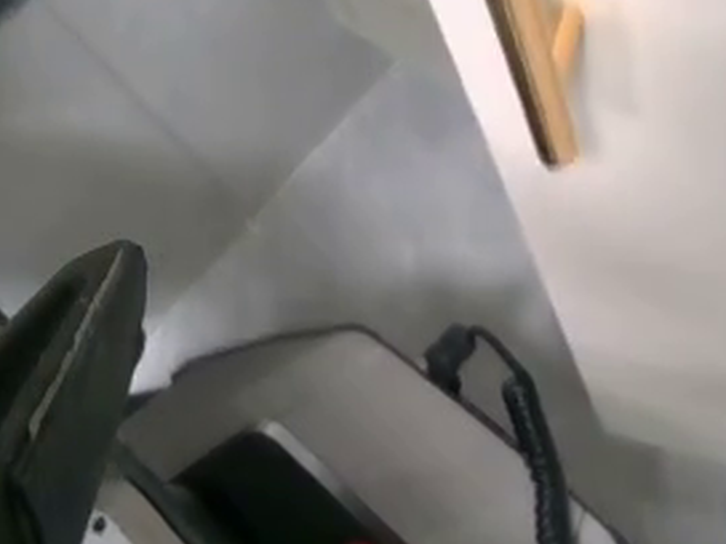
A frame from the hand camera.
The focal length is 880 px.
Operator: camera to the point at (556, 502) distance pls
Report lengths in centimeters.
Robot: 76.6cm
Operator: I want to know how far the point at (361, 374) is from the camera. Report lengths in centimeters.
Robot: 79.0cm
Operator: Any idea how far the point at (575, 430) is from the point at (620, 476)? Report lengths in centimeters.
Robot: 5.8cm
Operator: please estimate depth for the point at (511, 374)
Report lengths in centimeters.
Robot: 83.5cm
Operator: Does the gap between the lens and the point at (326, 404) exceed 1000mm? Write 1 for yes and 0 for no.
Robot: 0
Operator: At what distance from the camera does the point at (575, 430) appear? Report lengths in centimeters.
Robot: 81.7cm
